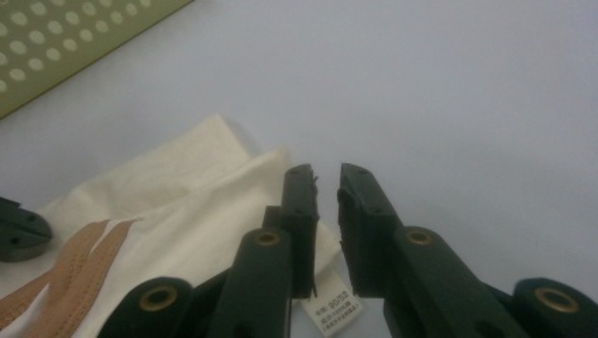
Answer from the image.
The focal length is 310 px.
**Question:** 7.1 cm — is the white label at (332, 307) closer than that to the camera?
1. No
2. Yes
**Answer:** 1.

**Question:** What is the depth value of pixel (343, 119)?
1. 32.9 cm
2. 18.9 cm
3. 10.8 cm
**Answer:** 2.

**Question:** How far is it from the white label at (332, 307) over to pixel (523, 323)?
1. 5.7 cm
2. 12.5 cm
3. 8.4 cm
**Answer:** 3.

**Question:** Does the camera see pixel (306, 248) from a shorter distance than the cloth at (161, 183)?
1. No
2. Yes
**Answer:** 2.

